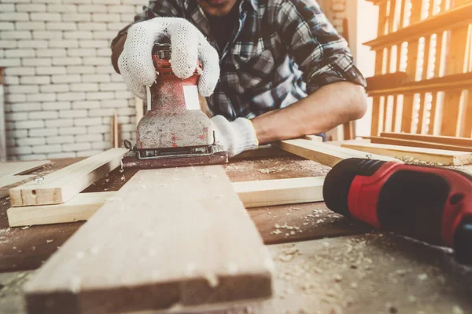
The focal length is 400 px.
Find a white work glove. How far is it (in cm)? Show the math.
Location: (179, 56)
Opposite edges: (122, 52), (219, 57)
Span in the image = sqrt((219 - 122)^2 + (57 - 52)^2) = 97 px
Actual span: about 12.0 cm
Depth = focal length * actual span / span in the image = 400 * 12.0 / 97 = 49.5 cm
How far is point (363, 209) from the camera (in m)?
0.332
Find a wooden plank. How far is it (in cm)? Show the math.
Location: (241, 188)
Opposite edges: (7, 214), (321, 186)
Span in the image = sqrt((321 - 7)^2 + (214 - 186)^2) = 315 px
Actual span: about 31.8 cm
Depth = focal length * actual span / span in the image = 400 * 31.8 / 315 = 40.4 cm
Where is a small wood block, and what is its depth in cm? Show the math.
Location: (68, 180)
Opposite edges: (11, 203), (126, 151)
Span in the image = sqrt((126 - 11)^2 + (203 - 151)^2) = 126 px
Actual span: about 13.2 cm
Depth = focal length * actual span / span in the image = 400 * 13.2 / 126 = 41.9 cm
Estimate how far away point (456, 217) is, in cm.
27.9
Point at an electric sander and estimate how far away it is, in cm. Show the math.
Location: (173, 122)
Opposite edges: (168, 43), (175, 166)
Span in the image = sqrt((175 - 168)^2 + (166 - 43)^2) = 123 px
Actual span: about 15.0 cm
Depth = focal length * actual span / span in the image = 400 * 15.0 / 123 = 48.8 cm
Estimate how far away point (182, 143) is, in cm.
48.7
